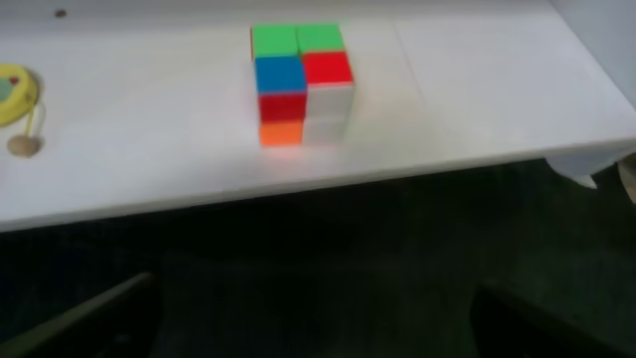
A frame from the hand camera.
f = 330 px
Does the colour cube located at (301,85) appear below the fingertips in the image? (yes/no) No.
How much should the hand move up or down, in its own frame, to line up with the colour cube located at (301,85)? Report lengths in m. up: 0.037
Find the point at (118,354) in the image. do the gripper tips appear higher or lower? Higher.
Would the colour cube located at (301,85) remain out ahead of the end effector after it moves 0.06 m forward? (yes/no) Yes.
